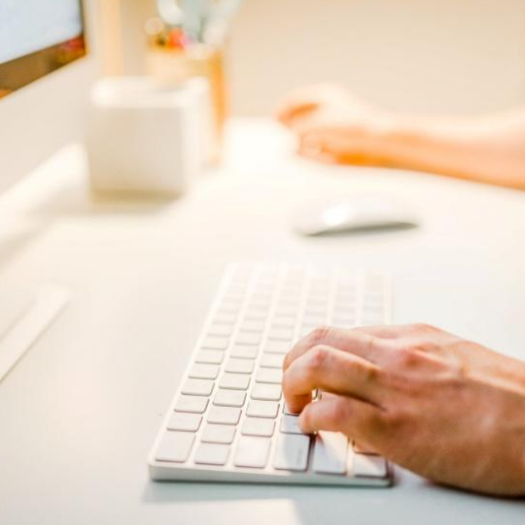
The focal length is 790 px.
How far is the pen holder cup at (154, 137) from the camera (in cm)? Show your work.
Opposite edges: (84, 137), (210, 137)
Physical size ≈ 14.0 cm
Apparent size = 210 − 84 = 126 px
Distance = focal length × physical size ÷ apparent size = 790 × 14.0 ÷ 126 = 87.8 cm
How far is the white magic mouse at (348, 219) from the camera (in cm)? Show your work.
Opposite edges: (295, 222), (416, 213)
Physical size ≈ 12.0 cm
Apparent size = √((416 − 295)² + (222 − 213)²) = 121 px
Distance = focal length × physical size ÷ apparent size = 790 × 12.0 ÷ 121 = 78.3 cm
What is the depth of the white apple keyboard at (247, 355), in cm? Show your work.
Opposite edges: (149, 465), (390, 467)
Physical size ≈ 14.6 cm
Apparent size = √((390 − 149)² + (467 − 465)²) = 241 px
Distance = focal length × physical size ÷ apparent size = 790 × 14.6 ÷ 241 = 47.9 cm
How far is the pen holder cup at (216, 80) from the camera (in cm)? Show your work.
Opposite edges: (208, 47), (212, 164)
Physical size ≈ 14.8 cm
Apparent size = √((212 − 208)² + (164 − 47)²) = 117 px
Distance = focal length × physical size ÷ apparent size = 790 × 14.8 ÷ 117 = 99.9 cm
